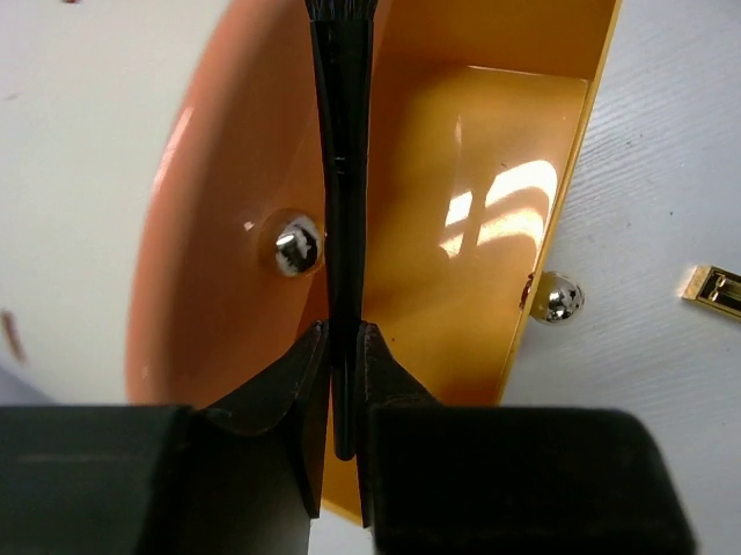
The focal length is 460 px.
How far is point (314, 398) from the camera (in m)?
0.102
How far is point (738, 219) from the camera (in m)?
0.276
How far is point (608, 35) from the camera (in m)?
0.150
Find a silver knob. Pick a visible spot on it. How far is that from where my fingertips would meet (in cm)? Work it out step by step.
Where the fingertips would meet: at (345, 332), depth ≈ 14.9 cm
Silver knob: at (559, 295), depth ≈ 18.1 cm
Forward = object depth − fingertip depth = 18.1 − 14.9 = 3.2 cm
Right of the fingertips ≈ 8.5 cm
Down from the fingertips ≈ -1.1 cm
Distance = √(forward² + right² + down²) = √(3.2² + 8.5² + (-1.1)²) = 9.1 cm
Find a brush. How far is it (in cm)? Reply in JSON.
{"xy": [340, 22], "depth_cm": 8.9}
